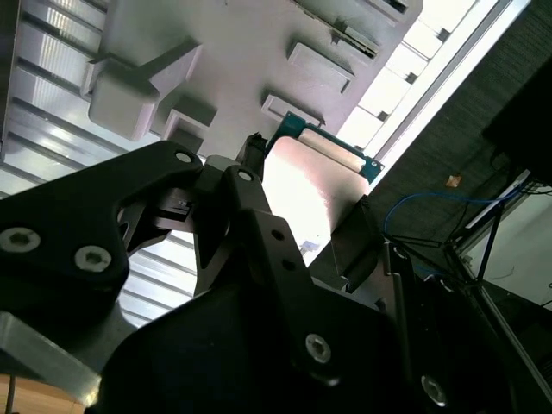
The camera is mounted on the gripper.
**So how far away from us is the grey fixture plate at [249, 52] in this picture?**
Close to 28.3 centimetres.

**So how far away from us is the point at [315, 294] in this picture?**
Close to 7.6 centimetres.

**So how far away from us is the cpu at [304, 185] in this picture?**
Close to 14.4 centimetres.

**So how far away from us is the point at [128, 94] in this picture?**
Close to 16.7 centimetres.

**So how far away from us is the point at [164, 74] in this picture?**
Close to 21.0 centimetres.

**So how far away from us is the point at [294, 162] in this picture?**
Close to 14.1 centimetres.

